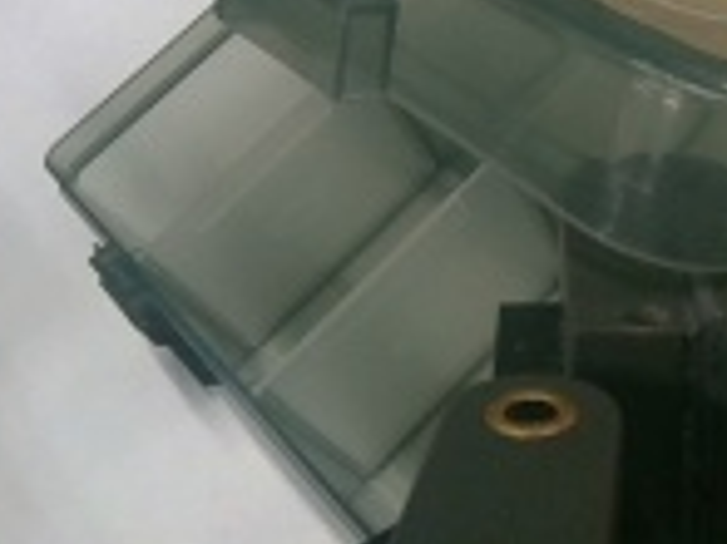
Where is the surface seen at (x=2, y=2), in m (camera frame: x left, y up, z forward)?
(0.119, 0.092, 0.396)

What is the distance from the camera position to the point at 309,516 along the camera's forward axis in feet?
0.739

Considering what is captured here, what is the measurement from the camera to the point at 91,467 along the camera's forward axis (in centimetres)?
26.1

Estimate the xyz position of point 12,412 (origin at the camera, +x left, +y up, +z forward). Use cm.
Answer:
(8.3, -3.4, 28.3)

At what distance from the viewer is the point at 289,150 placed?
0.231m

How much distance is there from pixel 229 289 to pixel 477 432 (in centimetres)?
16.9

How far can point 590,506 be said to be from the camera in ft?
0.216

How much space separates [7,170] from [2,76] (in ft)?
0.153

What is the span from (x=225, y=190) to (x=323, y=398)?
5.4 cm

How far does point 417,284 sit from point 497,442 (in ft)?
0.411

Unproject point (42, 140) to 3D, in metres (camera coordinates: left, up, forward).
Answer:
(0.091, 0.039, 0.340)

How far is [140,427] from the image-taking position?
261mm

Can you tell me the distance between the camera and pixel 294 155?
23.2cm

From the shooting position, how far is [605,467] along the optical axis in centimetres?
6.9

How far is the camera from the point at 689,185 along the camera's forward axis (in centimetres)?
8.0

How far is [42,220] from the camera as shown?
0.319 m

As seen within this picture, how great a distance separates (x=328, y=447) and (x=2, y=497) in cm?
10.5

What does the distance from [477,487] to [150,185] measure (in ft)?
0.616
